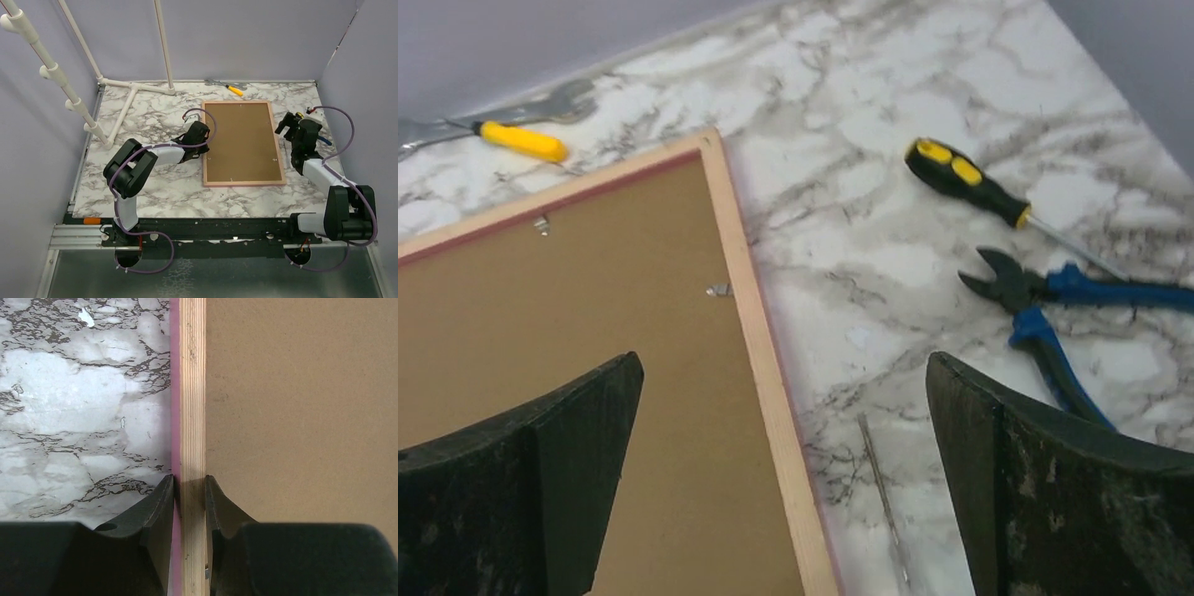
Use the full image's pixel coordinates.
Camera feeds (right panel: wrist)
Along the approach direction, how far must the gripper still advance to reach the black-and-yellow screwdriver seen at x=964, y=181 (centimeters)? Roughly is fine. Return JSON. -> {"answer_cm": 16}
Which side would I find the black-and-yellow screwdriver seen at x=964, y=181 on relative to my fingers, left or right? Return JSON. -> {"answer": "right"}
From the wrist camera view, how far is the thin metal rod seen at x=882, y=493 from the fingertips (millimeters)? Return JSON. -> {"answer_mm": 134}
